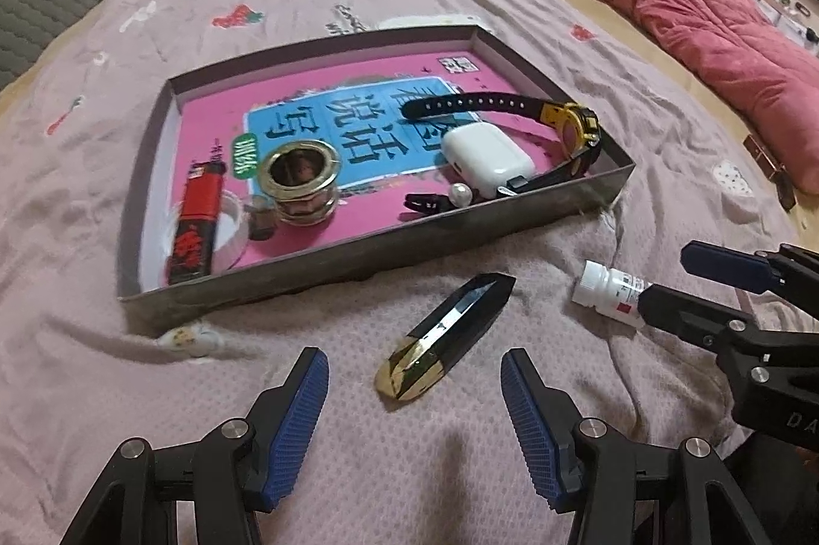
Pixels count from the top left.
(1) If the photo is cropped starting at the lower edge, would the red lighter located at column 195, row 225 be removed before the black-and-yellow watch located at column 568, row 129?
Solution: yes
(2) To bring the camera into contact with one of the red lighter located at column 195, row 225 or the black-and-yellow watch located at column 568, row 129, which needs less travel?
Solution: the red lighter
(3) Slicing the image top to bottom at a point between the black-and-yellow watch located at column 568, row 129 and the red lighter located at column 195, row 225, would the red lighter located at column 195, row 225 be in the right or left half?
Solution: left
